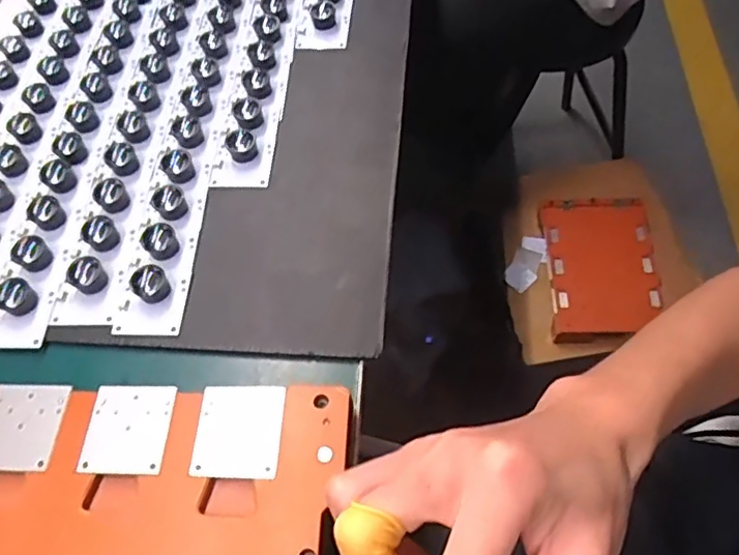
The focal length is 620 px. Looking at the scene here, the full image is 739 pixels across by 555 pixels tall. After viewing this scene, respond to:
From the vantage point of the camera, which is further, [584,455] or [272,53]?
[272,53]

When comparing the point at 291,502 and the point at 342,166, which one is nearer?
the point at 291,502

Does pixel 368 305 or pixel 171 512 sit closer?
pixel 171 512

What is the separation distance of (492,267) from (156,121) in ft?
2.193

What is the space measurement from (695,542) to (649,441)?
236 mm

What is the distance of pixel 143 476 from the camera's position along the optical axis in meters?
0.313

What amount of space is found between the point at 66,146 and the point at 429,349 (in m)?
0.581

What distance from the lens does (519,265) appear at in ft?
3.364

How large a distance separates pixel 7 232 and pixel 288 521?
0.296m

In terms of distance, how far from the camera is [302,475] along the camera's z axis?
30.8 centimetres

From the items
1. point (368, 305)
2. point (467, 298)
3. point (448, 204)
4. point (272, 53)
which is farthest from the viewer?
point (448, 204)

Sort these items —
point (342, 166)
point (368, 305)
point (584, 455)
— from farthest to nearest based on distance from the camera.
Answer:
1. point (342, 166)
2. point (368, 305)
3. point (584, 455)

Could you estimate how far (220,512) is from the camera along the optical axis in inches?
11.89

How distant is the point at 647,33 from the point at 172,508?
4.188 feet

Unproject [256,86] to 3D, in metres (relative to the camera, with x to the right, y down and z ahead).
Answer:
(-0.089, -0.150, 0.483)

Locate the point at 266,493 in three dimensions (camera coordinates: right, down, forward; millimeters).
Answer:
(-51, 107, 305)

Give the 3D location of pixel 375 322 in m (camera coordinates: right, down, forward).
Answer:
(0.004, 0.028, 0.382)

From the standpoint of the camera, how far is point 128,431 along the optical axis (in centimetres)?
32.6

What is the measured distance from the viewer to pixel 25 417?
13.12 inches

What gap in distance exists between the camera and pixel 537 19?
888mm

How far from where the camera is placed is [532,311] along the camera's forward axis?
97.6 cm

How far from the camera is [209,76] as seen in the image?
496 mm

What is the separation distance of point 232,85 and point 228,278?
0.588 feet
